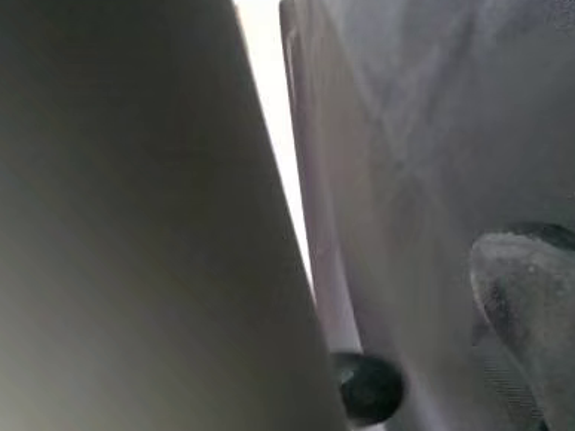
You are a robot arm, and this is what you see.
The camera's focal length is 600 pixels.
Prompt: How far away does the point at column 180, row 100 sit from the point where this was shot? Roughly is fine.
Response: Approximately 68 millimeters.

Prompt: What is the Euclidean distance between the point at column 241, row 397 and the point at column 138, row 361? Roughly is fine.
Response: Approximately 13 millimeters.

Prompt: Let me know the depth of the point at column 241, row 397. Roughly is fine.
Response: Approximately 70 millimeters.

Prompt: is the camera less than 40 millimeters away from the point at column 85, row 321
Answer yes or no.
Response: No.

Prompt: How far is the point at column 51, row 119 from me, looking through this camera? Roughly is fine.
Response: Approximately 64 millimeters.

